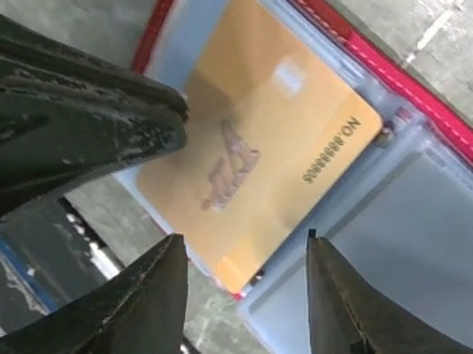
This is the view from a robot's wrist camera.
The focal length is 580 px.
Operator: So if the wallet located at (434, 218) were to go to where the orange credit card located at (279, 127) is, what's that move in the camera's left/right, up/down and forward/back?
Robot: Left by 4.1 centimetres, up by 2.5 centimetres and forward by 0.8 centimetres
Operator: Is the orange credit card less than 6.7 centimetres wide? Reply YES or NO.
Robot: YES
